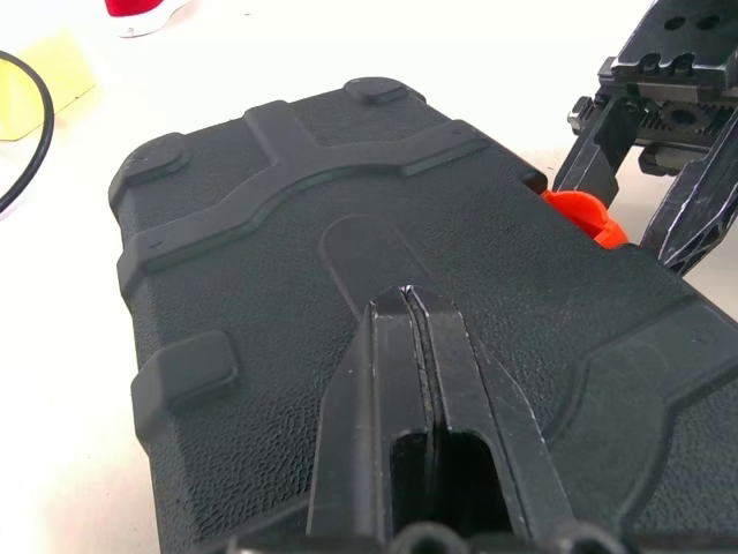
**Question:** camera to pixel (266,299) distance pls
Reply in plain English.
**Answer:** Pixel (266,299) sits 5.1 inches from the camera.

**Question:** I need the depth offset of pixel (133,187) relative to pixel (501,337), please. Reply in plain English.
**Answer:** Depth-wise, pixel (133,187) exceeds pixel (501,337) by 2.5 inches.

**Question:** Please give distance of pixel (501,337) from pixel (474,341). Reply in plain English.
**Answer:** The segment joining pixel (501,337) and pixel (474,341) has a length of 1.7 inches.

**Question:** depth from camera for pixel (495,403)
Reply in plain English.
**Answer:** In camera coordinates, pixel (495,403) has a depth of 2.4 inches.

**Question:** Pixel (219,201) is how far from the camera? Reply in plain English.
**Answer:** The range from the camera to pixel (219,201) is 6.3 inches.

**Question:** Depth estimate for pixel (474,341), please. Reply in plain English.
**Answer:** Measured from the camera, pixel (474,341) is 2.8 inches away.

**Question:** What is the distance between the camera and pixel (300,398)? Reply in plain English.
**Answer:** The range from the camera to pixel (300,398) is 4.3 inches.

